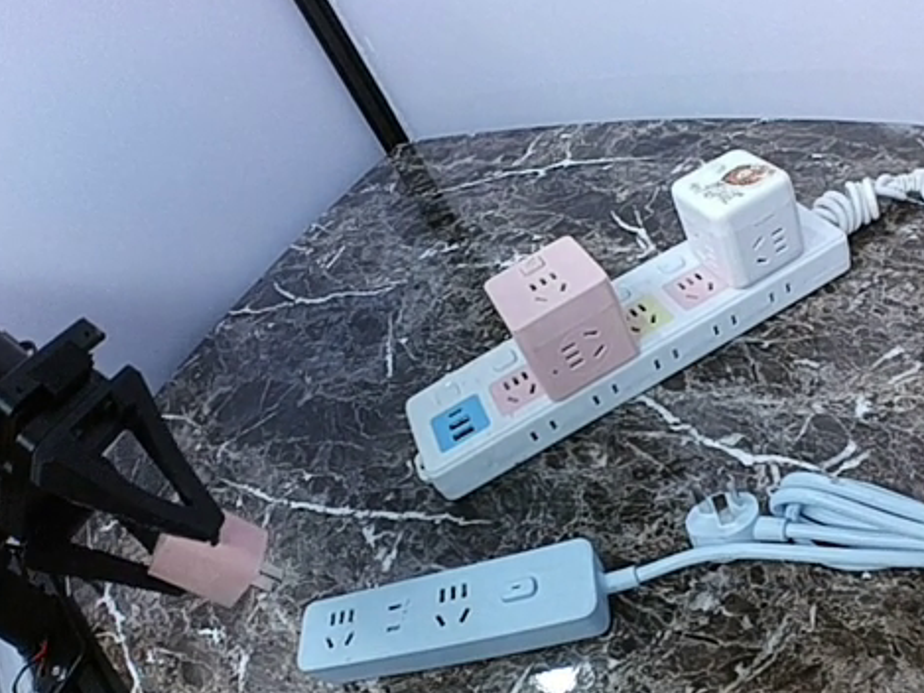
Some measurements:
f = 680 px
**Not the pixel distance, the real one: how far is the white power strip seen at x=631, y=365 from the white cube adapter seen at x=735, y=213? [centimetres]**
Approx. 10.5 centimetres

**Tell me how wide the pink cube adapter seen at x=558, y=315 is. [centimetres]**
Approx. 5.7 centimetres

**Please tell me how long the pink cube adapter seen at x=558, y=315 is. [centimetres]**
Approx. 8.0 centimetres

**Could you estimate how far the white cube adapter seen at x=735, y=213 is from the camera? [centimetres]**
Approx. 34.6 centimetres

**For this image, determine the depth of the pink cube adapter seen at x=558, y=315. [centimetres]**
Approx. 34.9 centimetres

